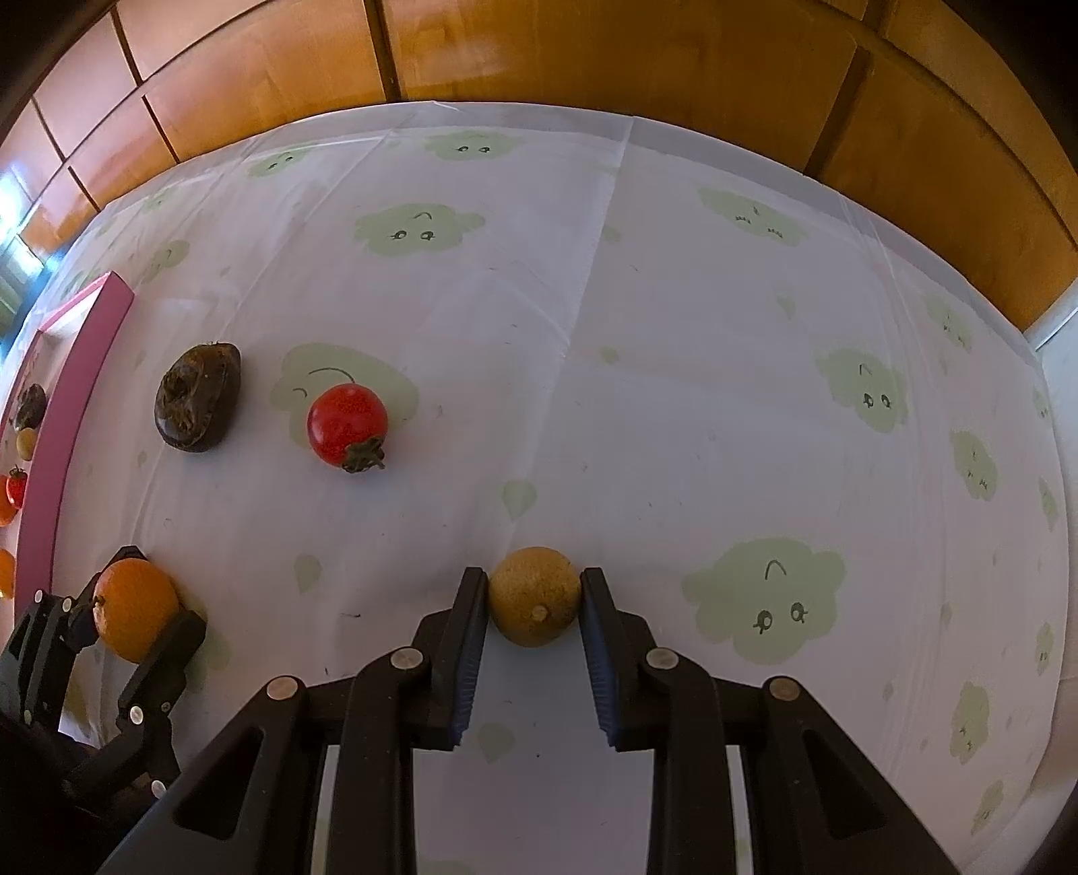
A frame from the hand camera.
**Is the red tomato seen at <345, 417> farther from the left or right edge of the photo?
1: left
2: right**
2

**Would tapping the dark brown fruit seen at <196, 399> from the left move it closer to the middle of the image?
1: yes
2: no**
1

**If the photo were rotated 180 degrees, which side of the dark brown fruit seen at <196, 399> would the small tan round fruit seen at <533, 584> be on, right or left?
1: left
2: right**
1

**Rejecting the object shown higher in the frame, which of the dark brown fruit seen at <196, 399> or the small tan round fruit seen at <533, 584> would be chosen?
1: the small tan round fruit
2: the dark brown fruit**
1

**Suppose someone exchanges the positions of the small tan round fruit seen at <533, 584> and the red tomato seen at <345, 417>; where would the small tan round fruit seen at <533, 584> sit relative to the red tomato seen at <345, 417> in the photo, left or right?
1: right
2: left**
2

